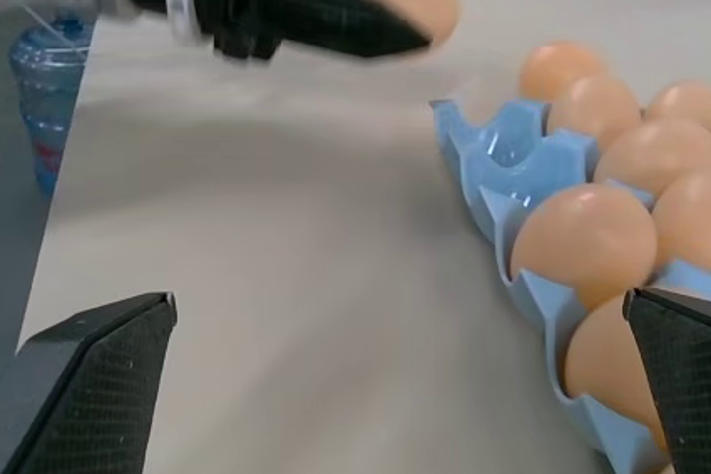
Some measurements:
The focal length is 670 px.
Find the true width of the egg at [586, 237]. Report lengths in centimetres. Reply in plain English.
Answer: About 4.1 cm.
